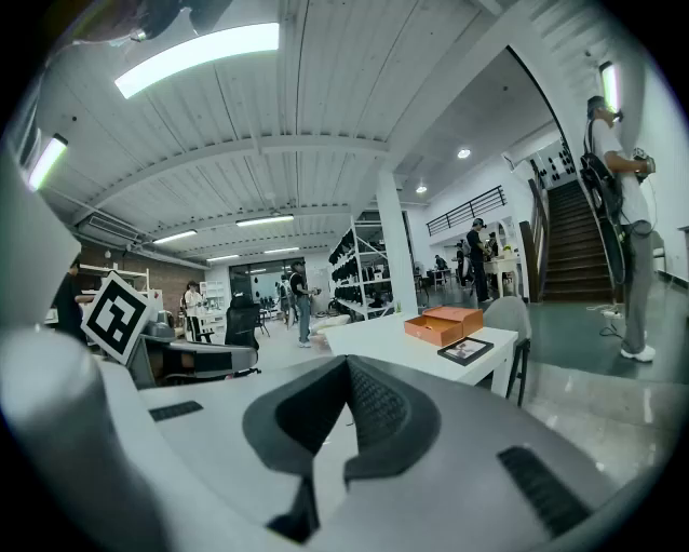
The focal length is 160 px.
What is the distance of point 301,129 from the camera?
158.1cm

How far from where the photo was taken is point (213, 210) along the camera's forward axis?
280.0 cm

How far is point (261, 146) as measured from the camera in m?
1.53

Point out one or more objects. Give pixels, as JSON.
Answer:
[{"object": "box", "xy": [449, 323]}]

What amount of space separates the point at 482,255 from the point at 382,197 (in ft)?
7.79

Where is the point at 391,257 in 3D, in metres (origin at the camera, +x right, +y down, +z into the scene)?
(0.685, -0.269, 2.312)

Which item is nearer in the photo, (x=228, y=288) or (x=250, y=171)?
(x=250, y=171)

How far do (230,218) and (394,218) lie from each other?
3.47 metres

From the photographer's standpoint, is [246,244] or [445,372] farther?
[246,244]

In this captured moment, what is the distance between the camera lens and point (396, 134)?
65.89 inches

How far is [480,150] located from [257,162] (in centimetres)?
741.1

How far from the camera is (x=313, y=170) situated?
95.25 inches

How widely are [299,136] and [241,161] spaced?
38.18 inches

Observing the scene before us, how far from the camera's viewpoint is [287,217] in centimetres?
312.1

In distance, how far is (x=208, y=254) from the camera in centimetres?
419.9

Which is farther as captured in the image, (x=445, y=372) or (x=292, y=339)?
(x=292, y=339)

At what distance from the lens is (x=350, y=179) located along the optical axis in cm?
282.2

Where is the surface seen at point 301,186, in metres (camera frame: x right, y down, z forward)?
(-0.807, -1.686, 2.797)
